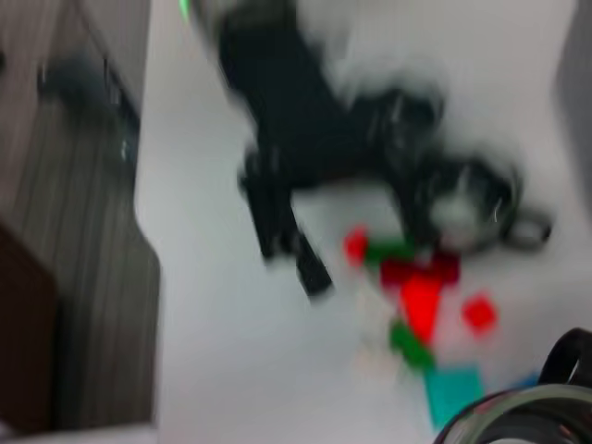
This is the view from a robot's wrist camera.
[request] Find out if the point at <511, 183> is farther than 200 millimeters from the camera
[reply] Yes
[request] Depth check: is the point at <109, 80> in front of the teal block located at <453, 392> from the camera's point of view?
[reply] No
[request] How far from the camera would you say the white desk located at <232, 369> is (millimetres)? No need to be exact.
[reply] About 360 millimeters
[request] Compare the point at <533, 291> with the point at <6, 44>: which one is closer to the camera?
[reply] The point at <533, 291>
[request] Is the point at <453, 187> less than 200 millimeters away from where the picture was taken?
[reply] No
[request] What's the depth to the point at <537, 254> (millimetres)? No need to be exact.
[reply] About 368 millimeters
[request] In this picture, how far from the camera is the point at <291, 331> (millimetres)? No need to be exact.
[reply] About 367 millimeters
[request] Report the point-to-point distance between the white desk located at <232, 369> and the teal block located at <453, 392>. In millimetres, please. No need to be exact.
[reply] About 136 millimeters
